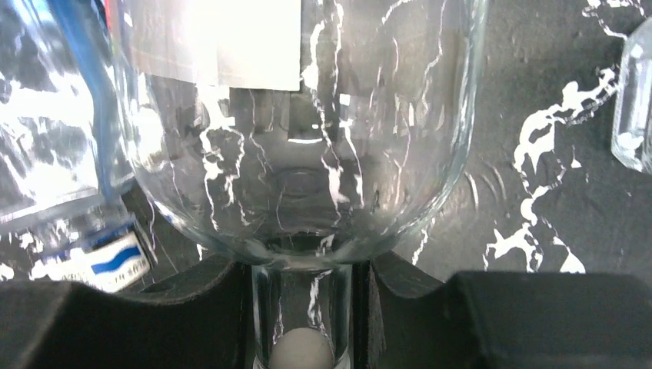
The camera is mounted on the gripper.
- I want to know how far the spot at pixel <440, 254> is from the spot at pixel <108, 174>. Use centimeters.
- Close to 14.6 centimeters.
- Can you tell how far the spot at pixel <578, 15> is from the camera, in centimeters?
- Depth: 13.5 centimeters.
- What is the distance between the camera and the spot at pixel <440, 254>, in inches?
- Roughly 6.6 inches.
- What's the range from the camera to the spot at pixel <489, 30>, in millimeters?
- 138 millimeters from the camera.
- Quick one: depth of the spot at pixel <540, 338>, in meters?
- 0.030 meters or so.
